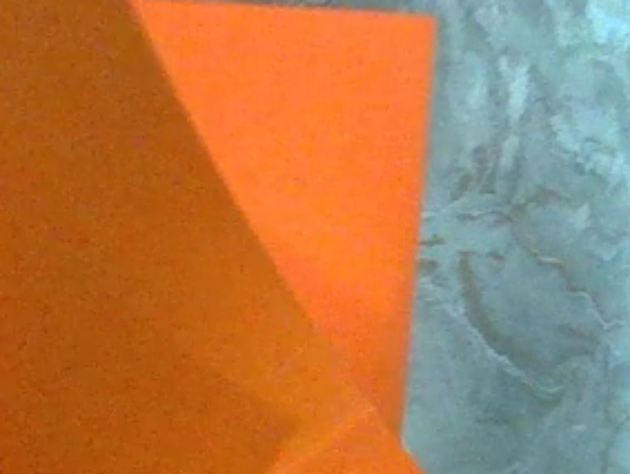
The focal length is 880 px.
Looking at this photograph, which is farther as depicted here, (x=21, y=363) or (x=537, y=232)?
(x=537, y=232)

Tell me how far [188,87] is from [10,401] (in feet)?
0.113

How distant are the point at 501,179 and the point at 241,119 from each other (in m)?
0.062

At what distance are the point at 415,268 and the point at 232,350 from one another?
0.163ft

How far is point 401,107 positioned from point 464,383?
51 millimetres

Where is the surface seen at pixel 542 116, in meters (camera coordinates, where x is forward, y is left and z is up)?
(0.148, -0.036, 0.019)

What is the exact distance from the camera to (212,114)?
0.285ft

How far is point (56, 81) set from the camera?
0.062m

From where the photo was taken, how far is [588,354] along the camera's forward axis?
0.179 meters

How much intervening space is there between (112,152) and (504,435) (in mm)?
109

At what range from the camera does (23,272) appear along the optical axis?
66 mm

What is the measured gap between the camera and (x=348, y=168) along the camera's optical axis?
10.3 cm

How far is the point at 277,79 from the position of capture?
9.4 cm

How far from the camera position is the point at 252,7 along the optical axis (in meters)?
0.091

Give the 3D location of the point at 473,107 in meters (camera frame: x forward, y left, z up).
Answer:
(0.130, -0.022, 0.018)

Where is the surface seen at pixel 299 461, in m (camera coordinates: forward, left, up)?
(0.095, 0.002, -0.025)

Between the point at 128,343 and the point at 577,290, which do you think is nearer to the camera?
the point at 128,343

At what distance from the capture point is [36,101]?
62mm

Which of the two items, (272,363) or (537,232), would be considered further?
(537,232)

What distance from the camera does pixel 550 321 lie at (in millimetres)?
162

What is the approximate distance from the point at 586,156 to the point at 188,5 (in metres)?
0.099
